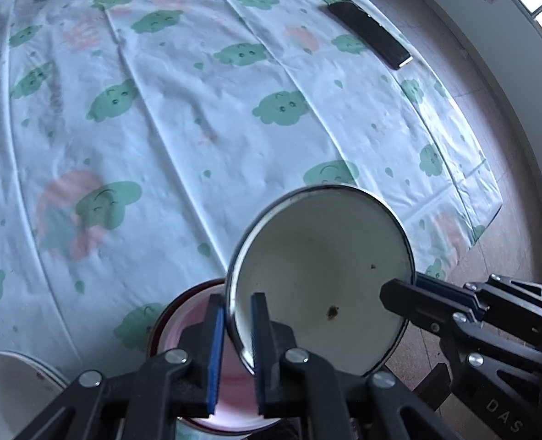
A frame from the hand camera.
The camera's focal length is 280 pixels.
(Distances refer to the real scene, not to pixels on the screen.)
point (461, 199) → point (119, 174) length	45.1 centimeters
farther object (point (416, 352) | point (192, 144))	Point (416, 352)
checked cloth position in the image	No checked cloth in view
